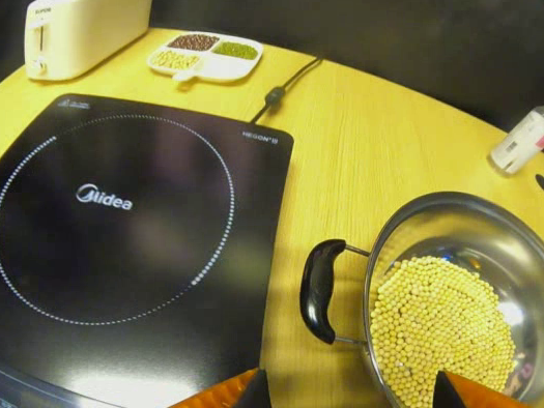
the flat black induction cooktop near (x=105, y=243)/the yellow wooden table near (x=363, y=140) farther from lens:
the yellow wooden table
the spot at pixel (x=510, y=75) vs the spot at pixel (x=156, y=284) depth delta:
241 mm
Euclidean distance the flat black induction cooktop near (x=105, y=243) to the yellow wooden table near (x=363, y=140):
337 mm
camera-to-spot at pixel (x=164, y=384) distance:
159 mm
